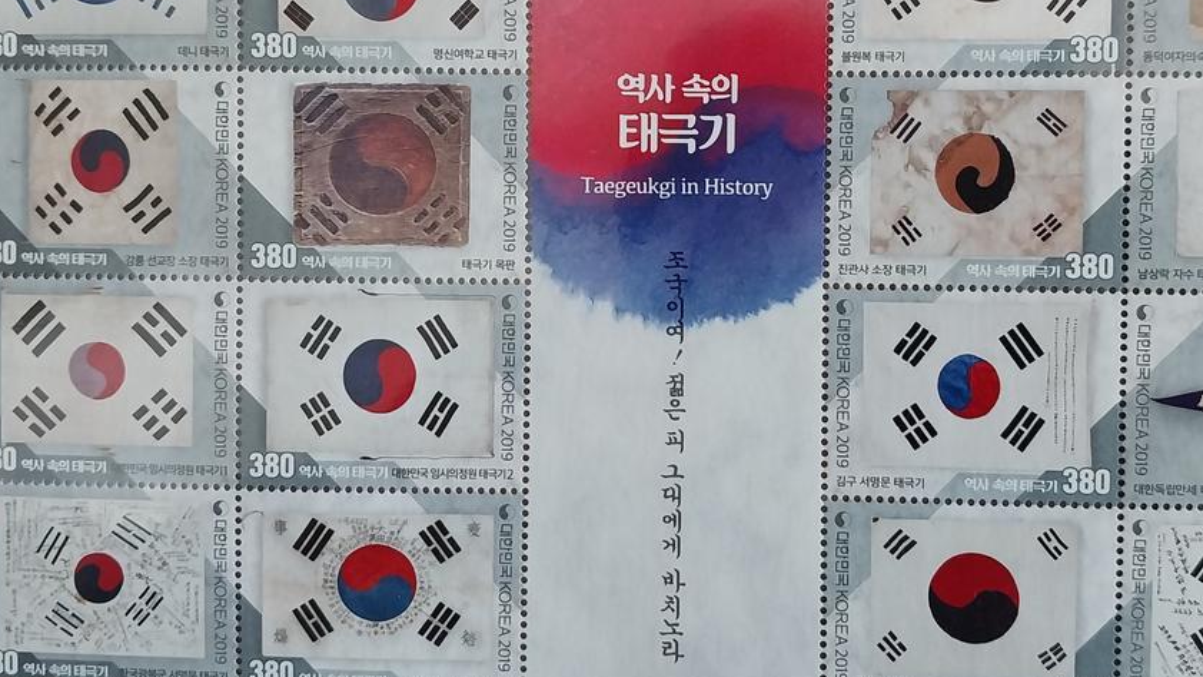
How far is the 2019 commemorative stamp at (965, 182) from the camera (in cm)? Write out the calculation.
Edge pixels: (852, 189), (1111, 189)
True size ≈ 3.5 cm
Apparent size = 1111 - 852 = 259 px
Focal length ≈ 1370 px
Distance = focal length · true size / apparent size = 1370 · 3.5 / 259 = 18.5 cm
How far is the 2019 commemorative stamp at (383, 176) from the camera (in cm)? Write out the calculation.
Edge pixels: (241, 173), (524, 173)
True size ≈ 3.8 cm
Apparent size = 524 - 241 = 283 px
Distance = focal length · true size / apparent size = 1370 · 3.8 / 283 = 18.4 cm
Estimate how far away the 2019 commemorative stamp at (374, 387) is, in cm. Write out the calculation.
Edge pixels: (260, 376), (517, 376)
True size ≈ 3.4 cm
Apparent size = 517 - 260 = 257 px
Distance = focal length · true size / apparent size = 1370 · 3.4 / 257 = 18.1 cm
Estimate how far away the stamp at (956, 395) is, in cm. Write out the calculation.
Edge pixels: (830, 395), (1118, 395)
True size ≈ 3.9 cm
Apparent size = 1118 - 830 = 288 px
Distance = focal length · true size / apparent size = 1370 · 3.9 / 288 = 18.6 cm
